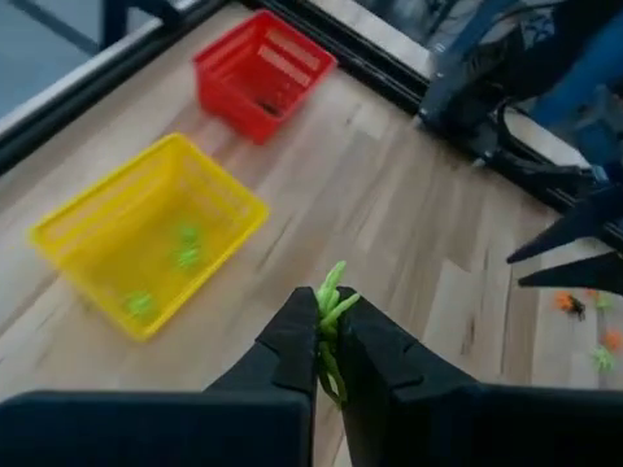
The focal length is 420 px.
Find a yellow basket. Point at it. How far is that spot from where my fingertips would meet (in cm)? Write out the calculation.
Where the fingertips would meet: at (325, 310), depth ≈ 11.0 cm
Yellow basket: at (148, 234), depth ≈ 37.4 cm
Forward = object depth - fingertip depth = 37.4 - 11.0 = 26.4 cm
Right of the fingertips ≈ -13.3 cm
Down from the fingertips ≈ -2.1 cm
Distance = √(forward² + right² + down²) = √(26.4² + (-13.3)² + (-2.1)²) = 29.6 cm
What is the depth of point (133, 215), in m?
0.37
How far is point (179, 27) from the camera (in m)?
0.49
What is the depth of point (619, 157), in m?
0.28
